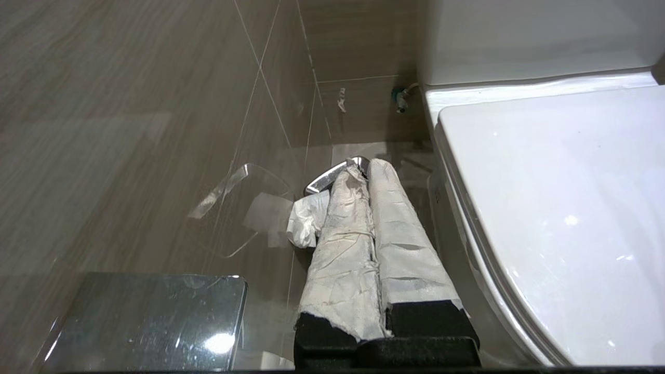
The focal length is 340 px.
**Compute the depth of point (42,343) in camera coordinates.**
182 mm

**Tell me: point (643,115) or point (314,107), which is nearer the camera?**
point (643,115)

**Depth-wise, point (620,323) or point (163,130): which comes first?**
point (163,130)

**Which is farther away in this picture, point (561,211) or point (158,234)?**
point (561,211)

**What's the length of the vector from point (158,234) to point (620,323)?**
488 mm

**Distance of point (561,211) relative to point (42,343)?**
545 mm

